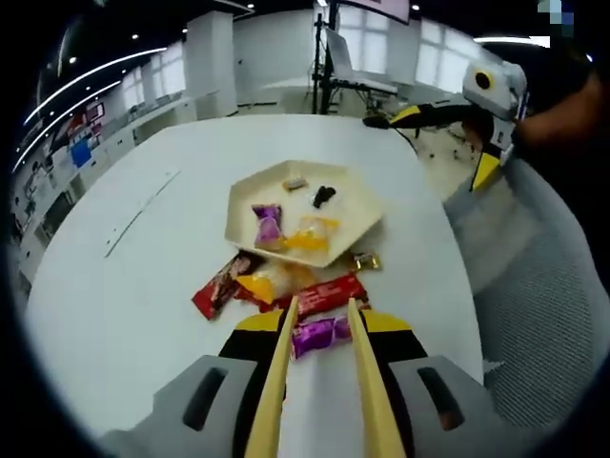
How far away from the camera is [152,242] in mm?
237

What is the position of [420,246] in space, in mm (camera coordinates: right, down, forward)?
(137, 28, 251)

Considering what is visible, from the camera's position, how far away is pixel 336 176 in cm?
33.1

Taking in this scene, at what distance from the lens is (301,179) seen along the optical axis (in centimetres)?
32.9

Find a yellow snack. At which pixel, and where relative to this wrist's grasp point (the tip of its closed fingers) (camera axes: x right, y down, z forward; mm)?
[267,282], offset (-45, 0, 45)

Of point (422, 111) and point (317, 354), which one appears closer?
point (317, 354)

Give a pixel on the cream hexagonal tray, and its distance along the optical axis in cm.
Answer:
(253, 191), 30.6 cm

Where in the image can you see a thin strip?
[138,213]

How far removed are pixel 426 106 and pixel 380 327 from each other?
10.82 inches

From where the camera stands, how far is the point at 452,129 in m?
3.227

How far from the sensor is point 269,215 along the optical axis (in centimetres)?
24.8

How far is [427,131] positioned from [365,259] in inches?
98.83

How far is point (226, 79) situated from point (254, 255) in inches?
183.29

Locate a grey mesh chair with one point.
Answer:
(544, 286)

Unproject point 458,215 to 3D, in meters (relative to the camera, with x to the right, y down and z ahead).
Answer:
(0.246, -0.020, 0.297)

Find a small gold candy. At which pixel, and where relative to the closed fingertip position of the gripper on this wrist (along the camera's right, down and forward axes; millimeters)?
[365,259], offset (54, -13, 101)

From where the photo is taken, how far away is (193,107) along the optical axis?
2.197 m

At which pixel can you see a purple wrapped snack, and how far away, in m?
(319,334), 0.155 m

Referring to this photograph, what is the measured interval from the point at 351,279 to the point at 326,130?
0.497 meters

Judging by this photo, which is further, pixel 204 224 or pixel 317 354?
pixel 204 224

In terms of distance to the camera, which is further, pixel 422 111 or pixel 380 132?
pixel 380 132

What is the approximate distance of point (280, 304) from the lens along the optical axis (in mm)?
183

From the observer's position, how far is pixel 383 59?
3.005m
